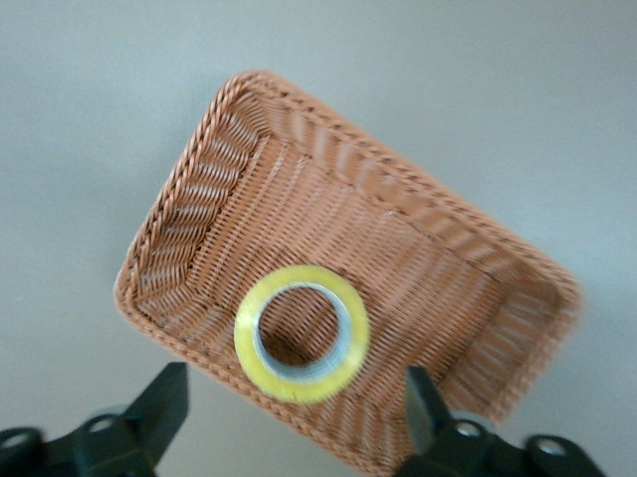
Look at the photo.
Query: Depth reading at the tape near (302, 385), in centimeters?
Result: 29.2cm
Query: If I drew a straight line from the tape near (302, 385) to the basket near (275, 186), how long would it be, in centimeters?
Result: 15.9cm
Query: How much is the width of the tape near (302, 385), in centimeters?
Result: 10.1cm
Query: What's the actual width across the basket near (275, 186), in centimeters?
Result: 29.4cm
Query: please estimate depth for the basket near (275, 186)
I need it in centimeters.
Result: 32.0cm
